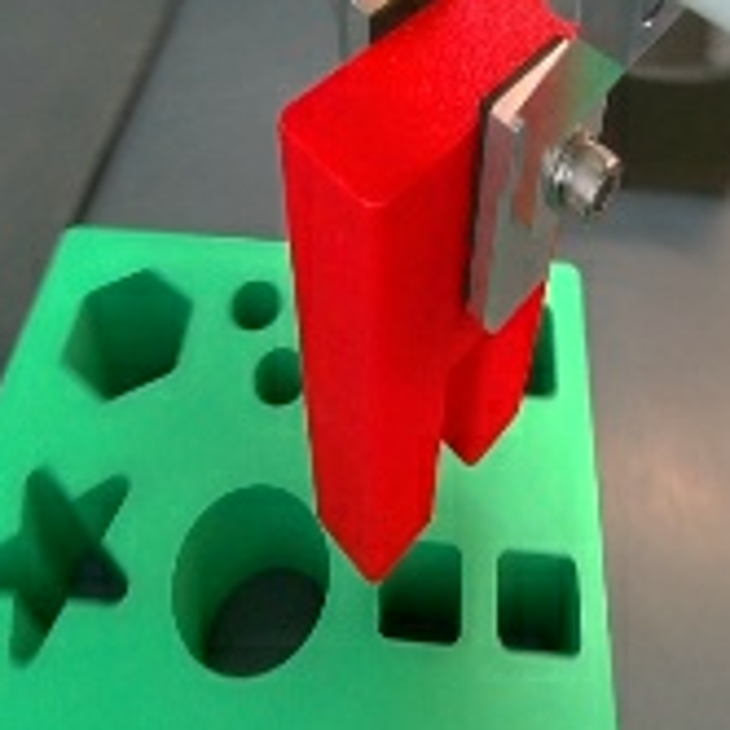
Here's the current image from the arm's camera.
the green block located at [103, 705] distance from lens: 217 mm
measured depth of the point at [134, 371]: 334 mm
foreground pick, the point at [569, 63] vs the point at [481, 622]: the point at [569, 63]
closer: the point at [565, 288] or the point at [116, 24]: the point at [565, 288]
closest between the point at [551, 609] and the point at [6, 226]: the point at [551, 609]
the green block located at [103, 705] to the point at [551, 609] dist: 155 mm
